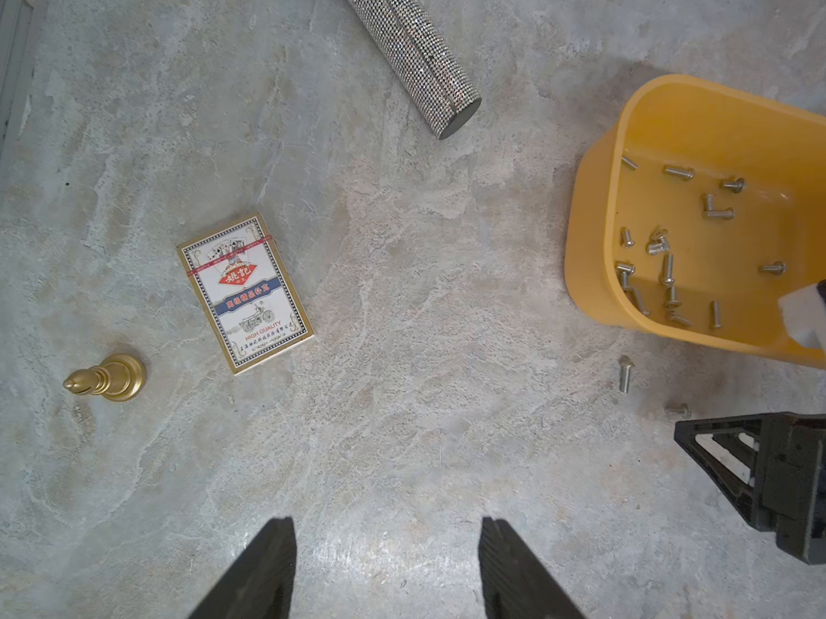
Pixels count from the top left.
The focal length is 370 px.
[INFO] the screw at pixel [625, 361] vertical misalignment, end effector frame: down by 0.076 metres
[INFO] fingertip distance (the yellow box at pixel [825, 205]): 0.450 metres
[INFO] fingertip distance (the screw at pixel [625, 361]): 0.273 metres
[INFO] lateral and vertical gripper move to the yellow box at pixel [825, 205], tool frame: right by 0.366 metres, up by 0.024 metres
